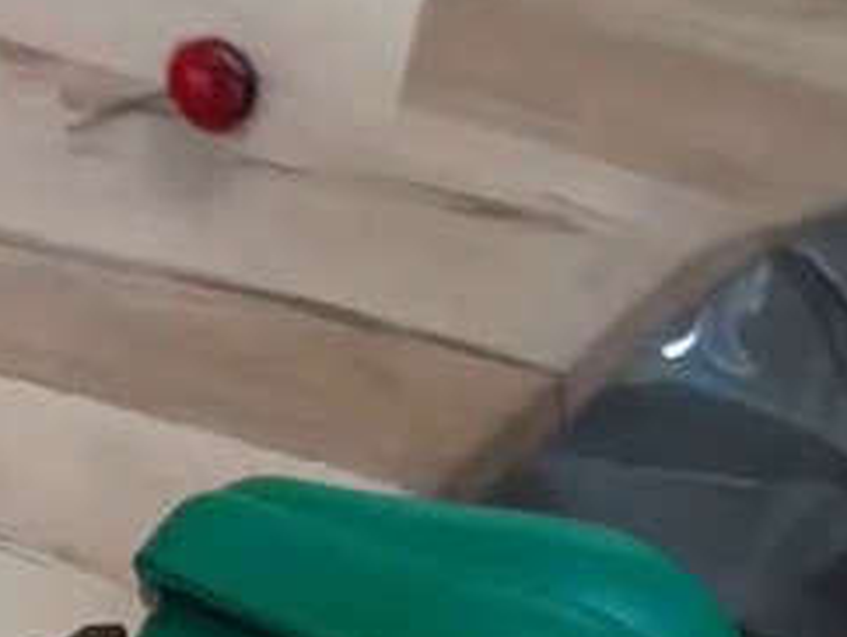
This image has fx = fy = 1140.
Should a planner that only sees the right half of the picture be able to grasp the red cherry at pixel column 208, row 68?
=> No.
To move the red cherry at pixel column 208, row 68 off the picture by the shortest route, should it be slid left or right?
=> Left.
